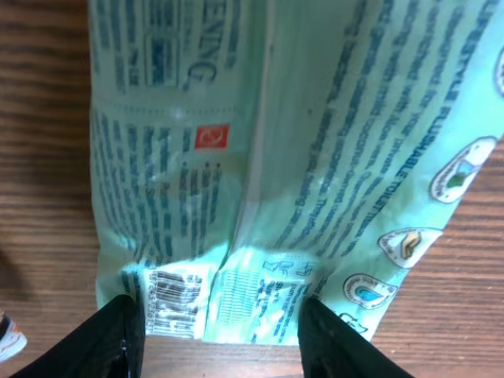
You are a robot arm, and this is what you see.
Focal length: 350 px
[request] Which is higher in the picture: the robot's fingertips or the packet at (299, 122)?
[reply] In the picture, the packet at (299, 122) appears higher than the robot's fingertips.
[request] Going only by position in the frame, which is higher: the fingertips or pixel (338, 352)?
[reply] The fingertips are higher in the frame.
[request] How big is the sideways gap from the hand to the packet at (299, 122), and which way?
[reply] Maybe 1.8cm to the right.
